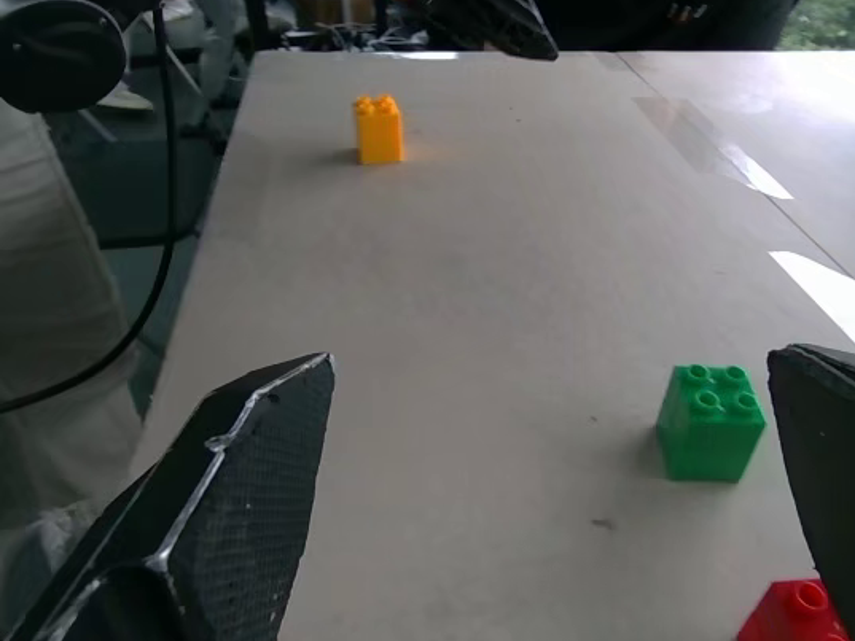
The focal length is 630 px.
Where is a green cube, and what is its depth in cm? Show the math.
Location: (710, 420)
Edges: (708, 480), (712, 366)
Apparent size = √((712 - 708)² + (480 - 366)²) = 114 px
Actual size ≈ 4.6 cm
Depth = focal length × actual size / apparent size = 630 × 4.6 / 114 = 25.4 cm
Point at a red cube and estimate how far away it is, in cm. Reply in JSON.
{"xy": [803, 635], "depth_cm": 17.2}
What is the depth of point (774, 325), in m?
0.337
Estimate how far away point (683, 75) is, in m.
0.678
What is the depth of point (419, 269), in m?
0.362
